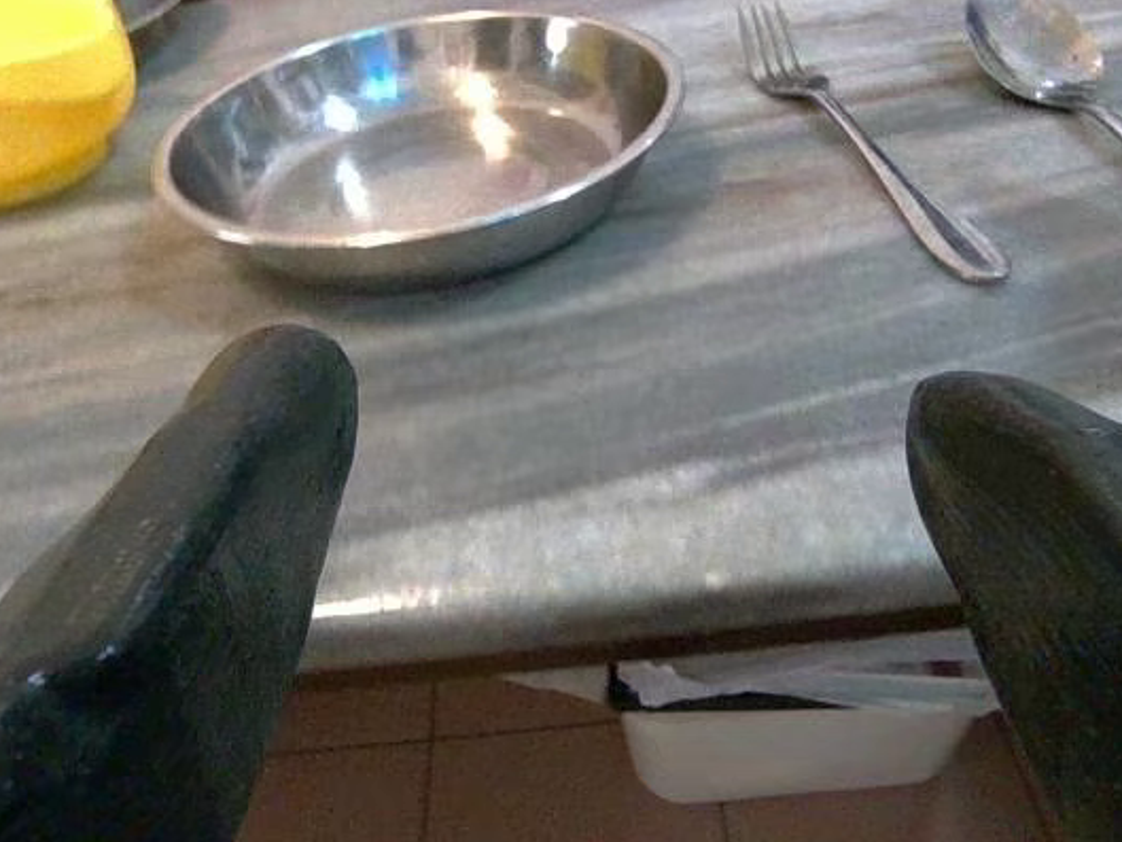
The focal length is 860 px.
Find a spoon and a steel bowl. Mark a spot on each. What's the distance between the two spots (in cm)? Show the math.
Spoon: pixel (1033, 47), depth ≈ 29.5 cm
Steel bowl: pixel (435, 149), depth ≈ 30.5 cm
Offset in the image plane ≈ 21.0 cm
Depth offset = 30.5 - 29.5 = 1.0 cm
Total distance = √(offset in the image plane² + depth offset²) = √(21.0² + 1.0²) = 21.0 cm
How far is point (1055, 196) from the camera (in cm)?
25.6
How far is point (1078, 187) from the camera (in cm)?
25.7
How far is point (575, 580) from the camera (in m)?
0.168
